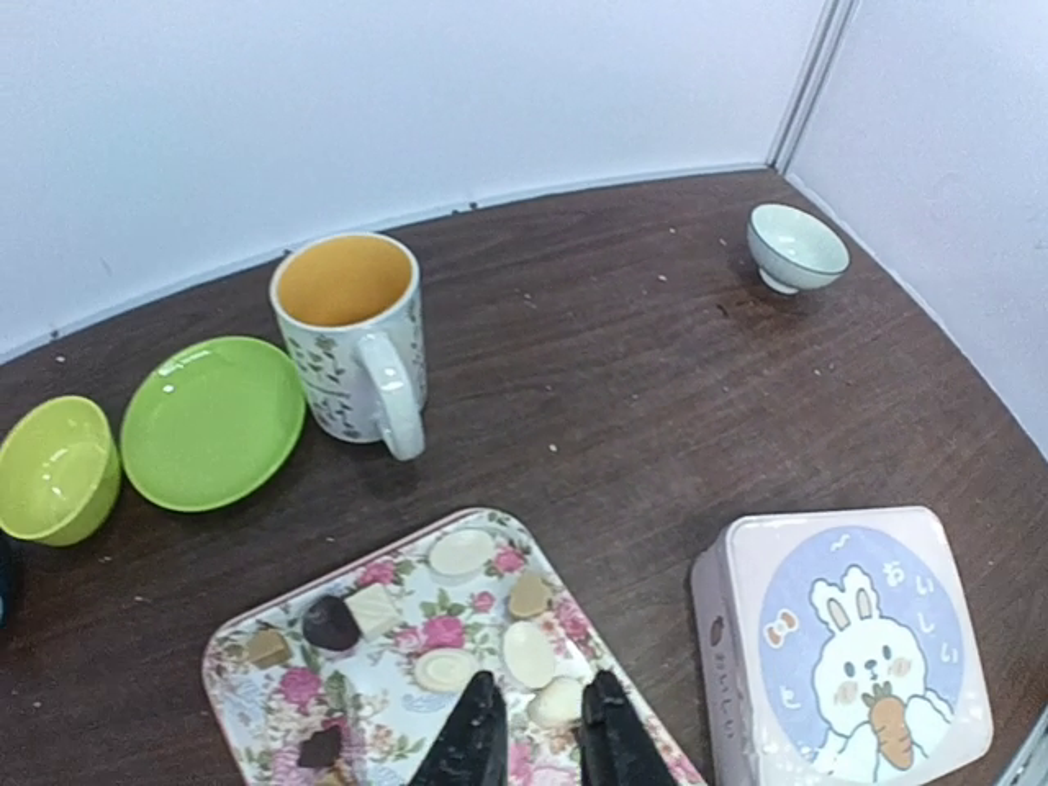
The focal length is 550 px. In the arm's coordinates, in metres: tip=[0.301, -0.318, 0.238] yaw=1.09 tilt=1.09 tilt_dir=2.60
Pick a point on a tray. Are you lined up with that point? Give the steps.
Tray: pixel (365, 691)
Spot straight below the gripper: (498, 749)
Offset right in the image: about -0.076 m
Offset up in the image: about 0.026 m
Image right, in the arm's axes = (cos(yaw), sin(yaw)) = (cos(1.09), sin(1.09)) = (0.462, 0.887)
Image up, in the arm's axes = (-sin(yaw), cos(yaw)) = (-0.887, 0.462)
Move = offset right * image right + offset up * image up = -0.076 * (0.462, 0.887) + 0.026 * (-0.887, 0.462) = (-0.058, -0.055) m
New position = tip + move = (0.301, -0.318) + (-0.058, -0.055) = (0.243, -0.373) m
Length of the move = sqrt((-0.058)^2 + (-0.055)^2) = 0.080 m
Lined up (within 0.02 m)? 0.080 >= 0.02, so no
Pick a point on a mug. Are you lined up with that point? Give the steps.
Mug: pixel (344, 293)
Spot straight below the gripper: (498, 749)
Offset right in the image: about -0.117 m
Offset up in the image: about 0.252 m
Image right, in the arm's axes = (cos(yaw), sin(yaw)) = (cos(1.09), sin(1.09)) = (0.462, 0.887)
Image up, in the arm's axes = (-sin(yaw), cos(yaw)) = (-0.887, 0.462)
Move = offset right * image right + offset up * image up = -0.117 * (0.462, 0.887) + 0.252 * (-0.887, 0.462) = (-0.278, 0.013) m
New position = tip + move = (0.301, -0.318) + (-0.278, 0.013) = (0.023, -0.305) m
Length of the move = sqrt((-0.278)^2 + 0.013^2) = 0.278 m
Lined up (within 0.02 m)? 0.278 >= 0.02, so no
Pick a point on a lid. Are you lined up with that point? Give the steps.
Lid: pixel (860, 655)
Spot straight below the gripper: (498, 749)
Offset right in the image: about 0.207 m
Offset up in the image: about 0.034 m
Image right, in the arm's axes = (cos(yaw), sin(yaw)) = (cos(1.09), sin(1.09)) = (0.462, 0.887)
Image up, in the arm's axes = (-sin(yaw), cos(yaw)) = (-0.887, 0.462)
Move = offset right * image right + offset up * image up = 0.207 * (0.462, 0.887) + 0.034 * (-0.887, 0.462) = (0.065, 0.199) m
New position = tip + move = (0.301, -0.318) + (0.065, 0.199) = (0.366, -0.119) m
Length of the move = sqrt(0.065^2 + 0.199^2) = 0.209 m
Lined up (within 0.02 m)? 0.209 >= 0.02, so no
